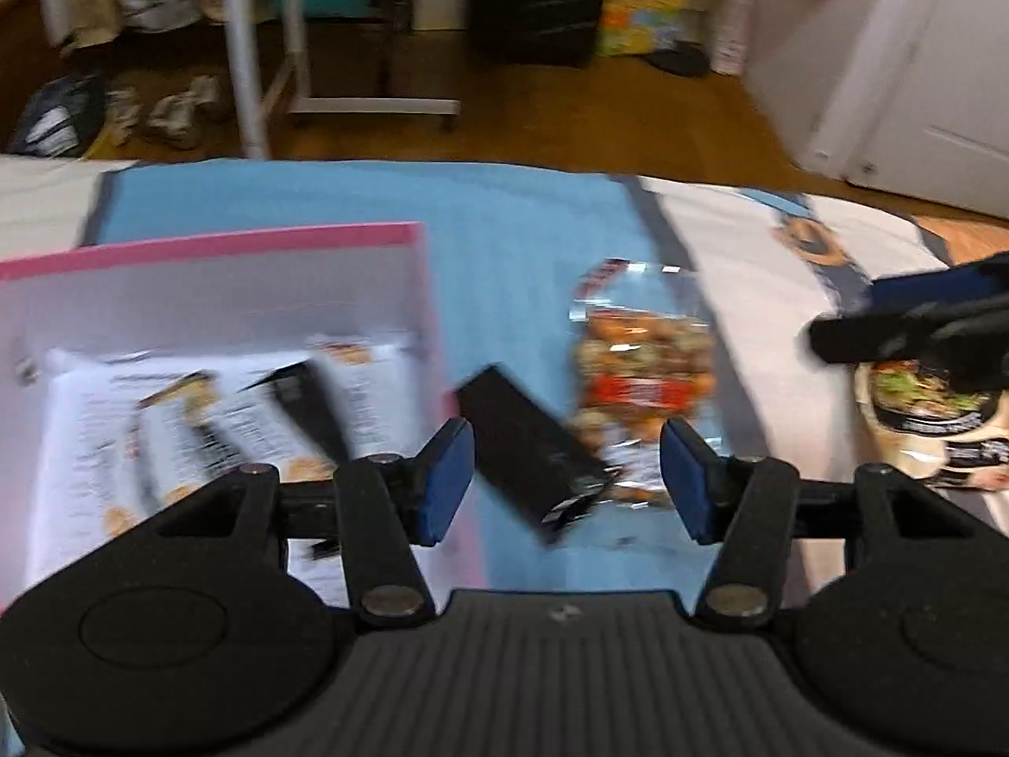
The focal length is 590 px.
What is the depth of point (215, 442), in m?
0.274
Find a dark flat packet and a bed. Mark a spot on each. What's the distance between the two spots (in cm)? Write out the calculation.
Dark flat packet: pixel (526, 465), depth ≈ 32.4 cm
Bed: pixel (538, 218), depth ≈ 48.7 cm
Gap across the image ≈ 16.0 cm
Depth gap = 48.7 - 32.4 = 16.3 cm
Total distance = sqrt(gap across the image^2 + depth gap^2) = sqrt(16.0^2 + 16.3^2) = 22.8 cm
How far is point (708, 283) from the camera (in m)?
0.469
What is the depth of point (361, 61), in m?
1.359
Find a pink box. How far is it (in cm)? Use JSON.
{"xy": [192, 253], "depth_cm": 27.6}
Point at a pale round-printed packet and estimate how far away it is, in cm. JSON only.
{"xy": [939, 430], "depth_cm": 34.4}
